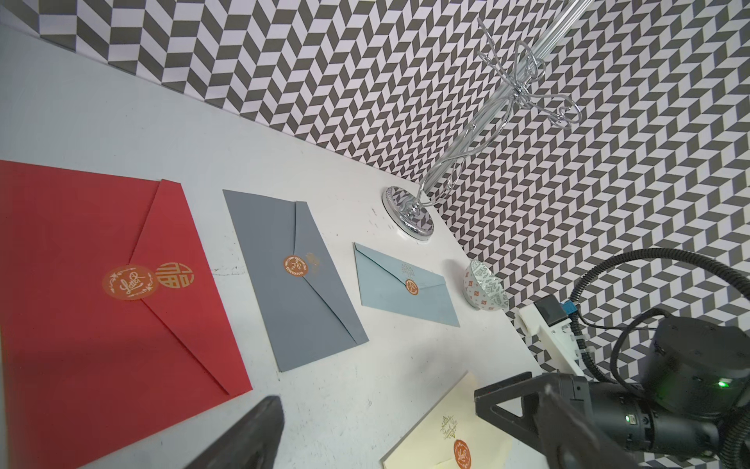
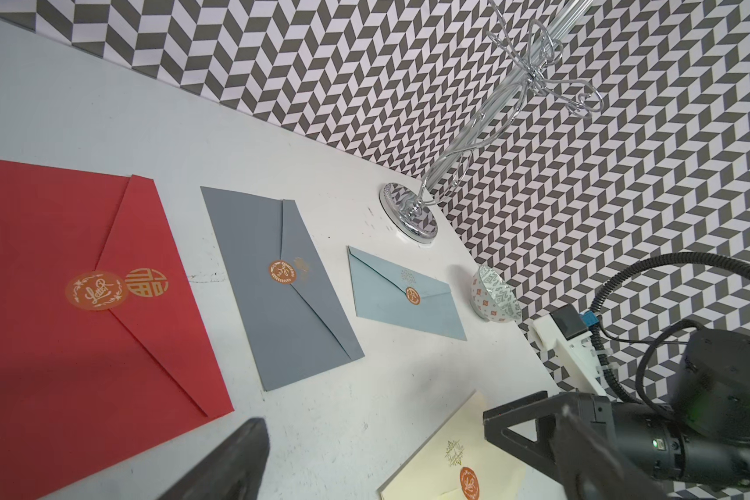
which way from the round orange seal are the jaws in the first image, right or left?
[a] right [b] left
[a]
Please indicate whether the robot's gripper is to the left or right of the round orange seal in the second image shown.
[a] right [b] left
[a]
